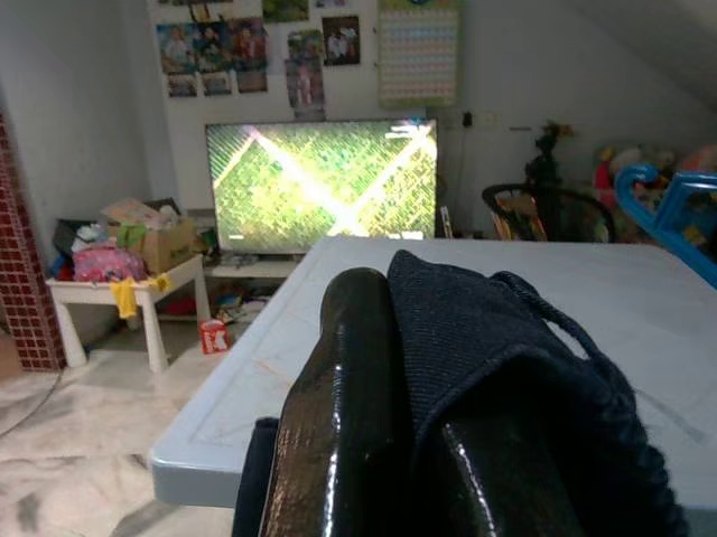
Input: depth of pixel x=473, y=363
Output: approx. 2.4in
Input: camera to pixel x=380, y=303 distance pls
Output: approx. 3.2in
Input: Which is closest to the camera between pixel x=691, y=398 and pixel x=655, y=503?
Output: pixel x=655, y=503
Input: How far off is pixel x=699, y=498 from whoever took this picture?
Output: approx. 13.6in
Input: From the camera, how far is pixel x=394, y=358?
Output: approx. 2.6in
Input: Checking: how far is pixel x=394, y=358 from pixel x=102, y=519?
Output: approx. 57.8in
